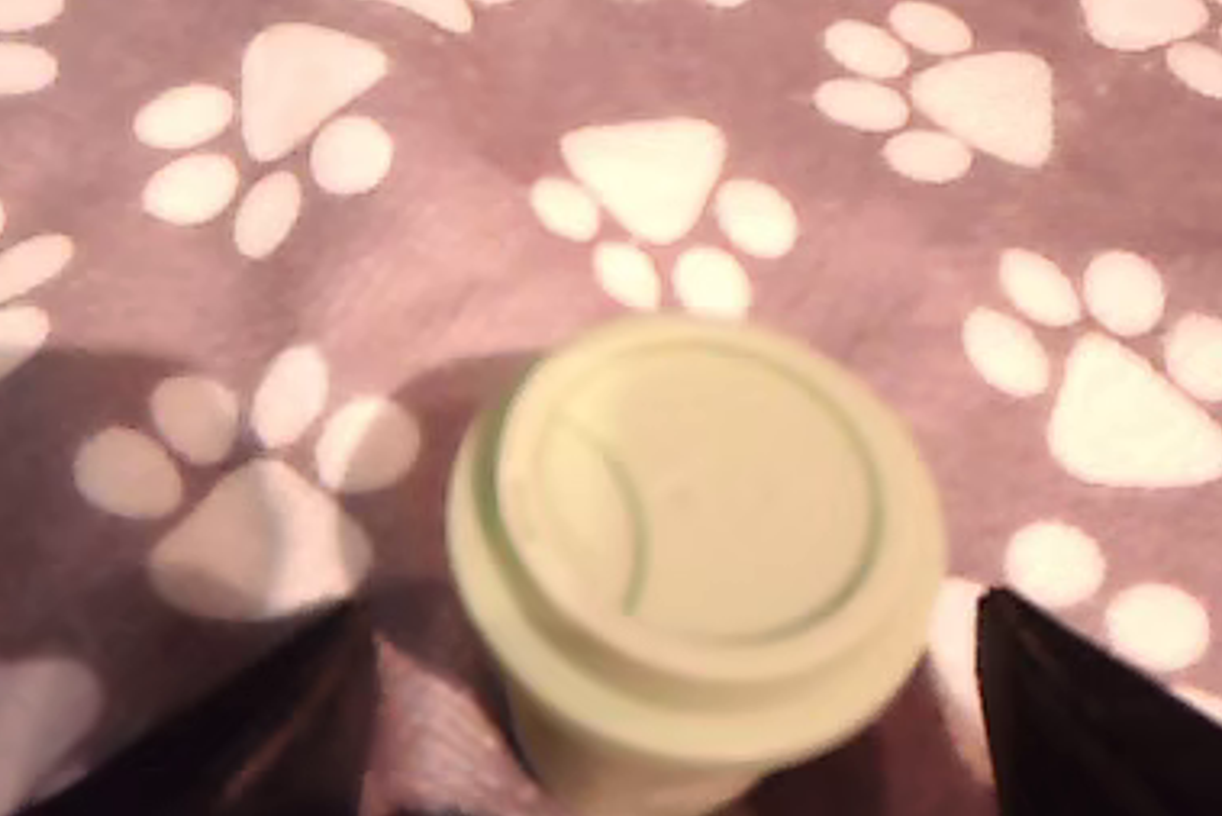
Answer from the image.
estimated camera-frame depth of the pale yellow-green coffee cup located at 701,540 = 101 mm
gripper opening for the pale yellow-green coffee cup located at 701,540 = 34 mm
